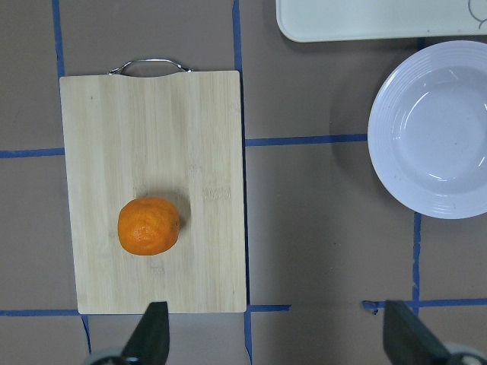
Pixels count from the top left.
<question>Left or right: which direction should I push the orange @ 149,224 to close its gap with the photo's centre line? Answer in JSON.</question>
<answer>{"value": "right"}</answer>
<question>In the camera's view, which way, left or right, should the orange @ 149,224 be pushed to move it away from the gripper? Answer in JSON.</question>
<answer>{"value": "left"}</answer>
